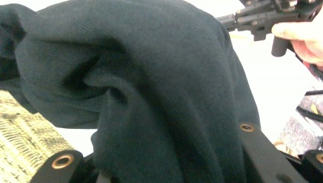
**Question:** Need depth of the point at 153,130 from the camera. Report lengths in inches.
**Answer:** 2.3

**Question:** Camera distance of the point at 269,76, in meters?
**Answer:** 0.400

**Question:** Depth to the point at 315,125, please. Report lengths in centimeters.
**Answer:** 133.9

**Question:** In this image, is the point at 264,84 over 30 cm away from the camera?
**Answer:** yep

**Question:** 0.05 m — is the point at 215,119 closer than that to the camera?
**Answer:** nope

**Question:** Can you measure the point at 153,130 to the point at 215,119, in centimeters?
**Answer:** 2.3

